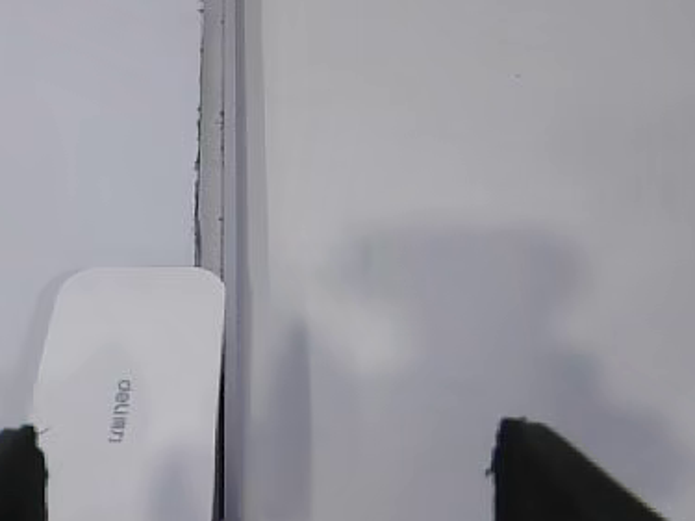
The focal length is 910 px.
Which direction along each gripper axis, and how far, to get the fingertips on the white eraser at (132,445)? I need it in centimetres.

Left by 3.9 cm, down by 8.8 cm, forward by 13.9 cm

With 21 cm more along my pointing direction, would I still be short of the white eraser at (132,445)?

No

